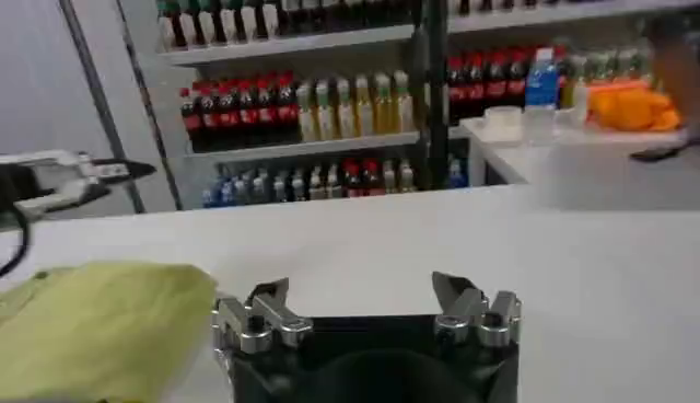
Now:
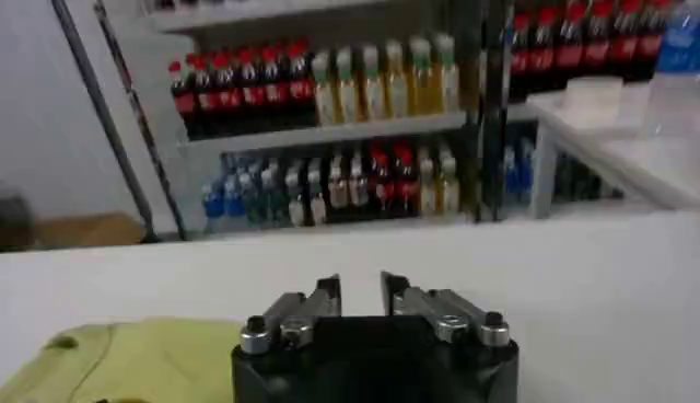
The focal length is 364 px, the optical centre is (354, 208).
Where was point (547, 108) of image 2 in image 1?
[472, 130]
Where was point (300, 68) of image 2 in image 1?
[287, 95]
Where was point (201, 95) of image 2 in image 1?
[206, 116]
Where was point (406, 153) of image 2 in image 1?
[373, 164]
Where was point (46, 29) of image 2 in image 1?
[65, 57]
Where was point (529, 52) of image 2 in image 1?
[465, 86]
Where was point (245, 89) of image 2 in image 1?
[242, 111]
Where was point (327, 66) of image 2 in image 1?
[309, 94]
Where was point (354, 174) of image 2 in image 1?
[331, 181]
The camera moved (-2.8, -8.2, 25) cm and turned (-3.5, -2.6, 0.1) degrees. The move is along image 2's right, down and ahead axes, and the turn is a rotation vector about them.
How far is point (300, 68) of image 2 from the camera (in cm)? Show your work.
Match in image 1: (287, 95)
Lens distortion: small
Corrected for the turn = (287, 95) rotated by (3.5, 2.6, -0.1) degrees = (303, 71)
Parallax in x = 303 − 300 = 3 px, too small to triangulate
Depth by eye ≈ 104.9 cm
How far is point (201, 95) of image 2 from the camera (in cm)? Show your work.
Match in image 1: (206, 116)
Lens distortion: small
Corrected for the turn = (206, 116) rotated by (3.5, 2.6, -0.1) degrees = (222, 94)
Parallax in x = 222 − 201 = 21 px
Pixels from centre = 222 − 354 = -132 px
Depth = (focal length × move right − pixels from centre × move ahead) / parallax = (364 × (-2.8) − (-132) × 25) / 21 = (-1019.2 − (-3300)) / 21 = 2280.8 / 21 = 108.6 cm
